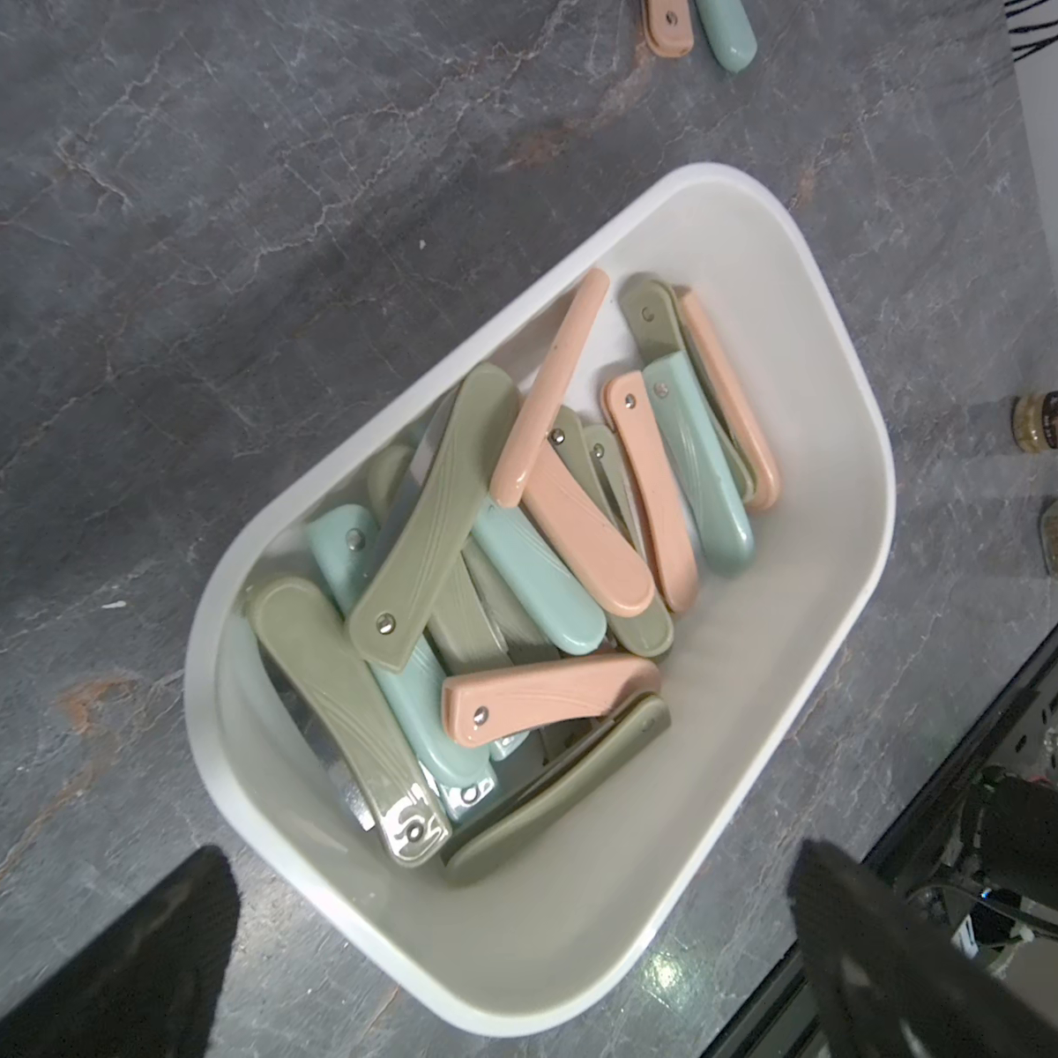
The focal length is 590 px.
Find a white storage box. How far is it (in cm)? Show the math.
Position in the image: (514, 949)
Edge pixels: (299, 890), (844, 328)
Apparent size = sqrt((844 - 299)^2 + (890 - 328)^2) = 783 px
True size ≈ 24.5 cm
Depth = focal length * true size / apparent size = 590 * 24.5 / 783 = 18.5 cm
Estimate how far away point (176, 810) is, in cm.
18.1
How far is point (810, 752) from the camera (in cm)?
31.5
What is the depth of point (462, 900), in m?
0.20
